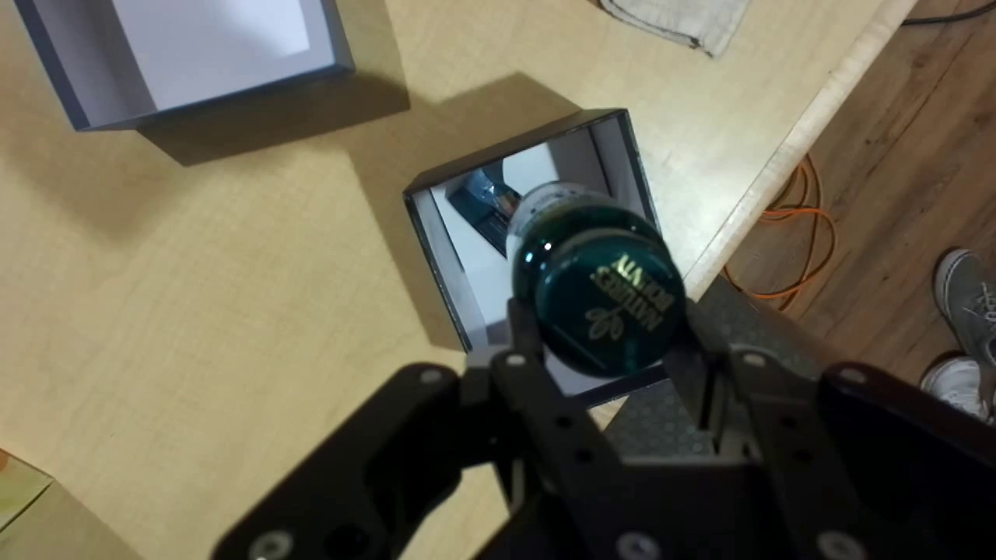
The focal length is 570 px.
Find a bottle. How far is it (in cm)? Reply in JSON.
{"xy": [596, 278], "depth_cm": 15.2}
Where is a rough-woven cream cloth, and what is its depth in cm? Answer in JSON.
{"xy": [706, 32], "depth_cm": 36.4}
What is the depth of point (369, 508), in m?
0.086
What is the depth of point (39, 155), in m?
0.377
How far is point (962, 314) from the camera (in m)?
1.238
